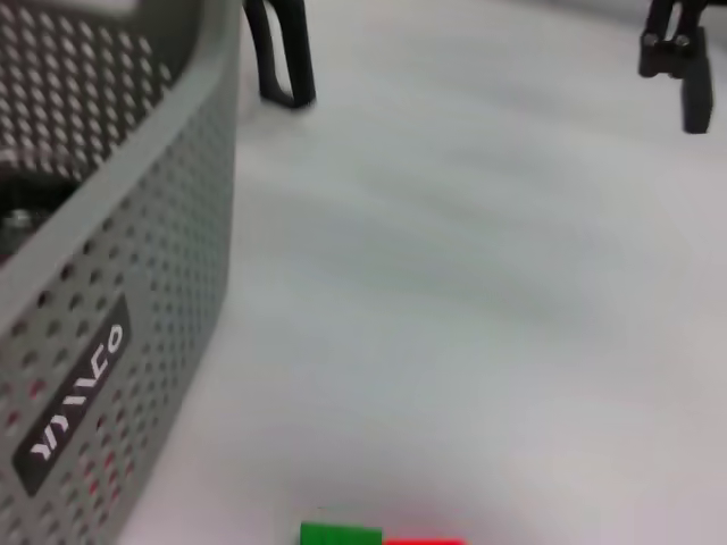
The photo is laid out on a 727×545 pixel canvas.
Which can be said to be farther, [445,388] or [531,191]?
[531,191]

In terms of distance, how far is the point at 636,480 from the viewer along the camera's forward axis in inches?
12.53

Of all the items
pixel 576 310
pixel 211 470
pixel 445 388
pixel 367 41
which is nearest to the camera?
pixel 211 470

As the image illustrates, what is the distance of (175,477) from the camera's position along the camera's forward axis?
0.946 feet

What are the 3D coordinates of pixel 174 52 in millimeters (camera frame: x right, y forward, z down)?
(-84, 321, -103)

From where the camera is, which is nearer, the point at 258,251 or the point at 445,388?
the point at 445,388

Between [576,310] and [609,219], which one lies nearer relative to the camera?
[576,310]

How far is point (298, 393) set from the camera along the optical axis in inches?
12.95

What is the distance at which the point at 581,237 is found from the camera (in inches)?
17.90

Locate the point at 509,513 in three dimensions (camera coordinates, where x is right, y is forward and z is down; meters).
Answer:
(0.065, 0.297, 0.101)

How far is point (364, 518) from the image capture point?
287mm

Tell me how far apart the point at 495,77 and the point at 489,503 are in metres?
0.436

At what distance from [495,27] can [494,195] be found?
0.314 metres

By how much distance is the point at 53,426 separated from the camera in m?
0.181

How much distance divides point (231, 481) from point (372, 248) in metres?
0.177

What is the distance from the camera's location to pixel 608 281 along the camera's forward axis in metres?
0.424

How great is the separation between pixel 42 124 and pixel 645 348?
0.344 m

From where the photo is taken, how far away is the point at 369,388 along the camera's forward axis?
337 millimetres

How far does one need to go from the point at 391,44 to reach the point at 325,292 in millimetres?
354

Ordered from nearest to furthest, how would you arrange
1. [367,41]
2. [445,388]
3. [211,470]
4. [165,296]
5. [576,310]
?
[165,296] → [211,470] → [445,388] → [576,310] → [367,41]

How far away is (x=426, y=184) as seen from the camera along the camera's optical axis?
1.578ft

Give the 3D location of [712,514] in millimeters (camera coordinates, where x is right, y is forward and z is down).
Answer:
(158, 310, 106)

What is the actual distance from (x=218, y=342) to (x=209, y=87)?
0.157 meters
